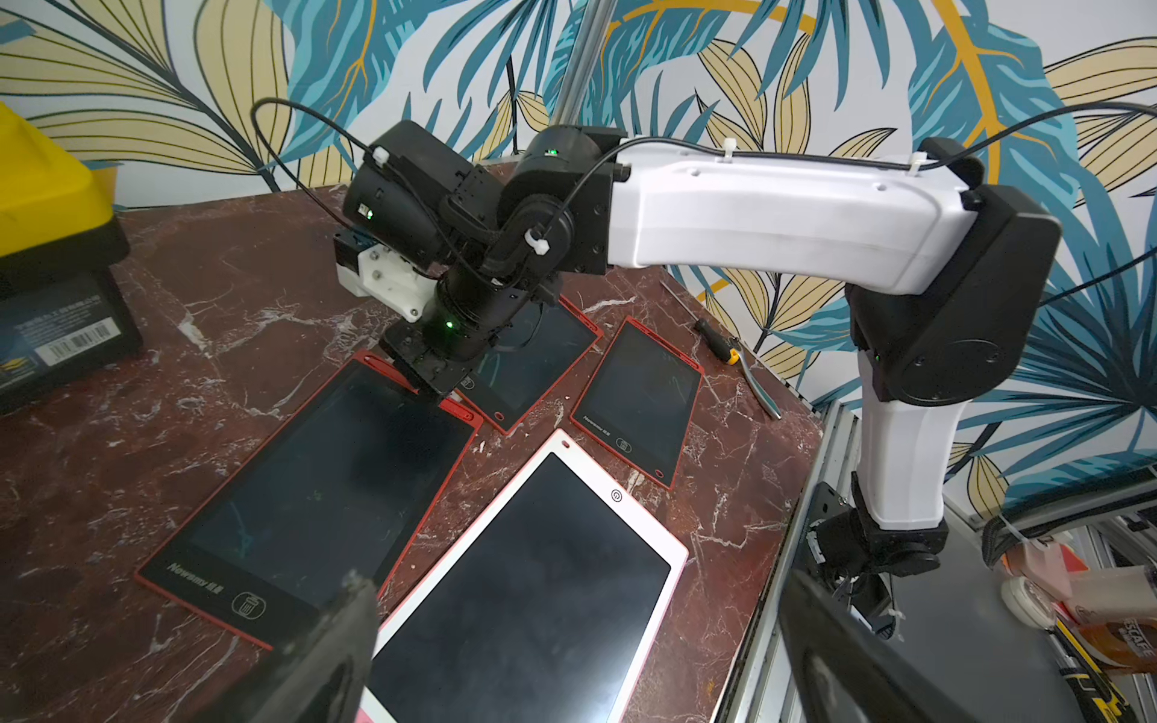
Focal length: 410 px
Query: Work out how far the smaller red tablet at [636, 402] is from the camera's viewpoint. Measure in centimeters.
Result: 53.2 centimetres
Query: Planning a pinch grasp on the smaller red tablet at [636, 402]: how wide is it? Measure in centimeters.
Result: 14.3 centimetres
